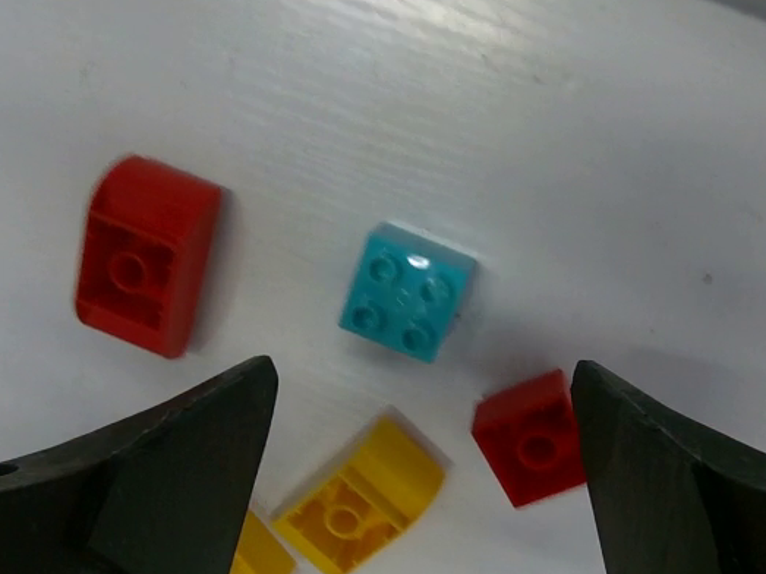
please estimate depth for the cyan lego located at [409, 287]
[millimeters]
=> About 168 millimetres from the camera.
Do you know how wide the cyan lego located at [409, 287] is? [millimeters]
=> About 31 millimetres.
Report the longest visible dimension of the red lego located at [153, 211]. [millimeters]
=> Probably 57 millimetres.
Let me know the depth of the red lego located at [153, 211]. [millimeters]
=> I'd estimate 172 millimetres.
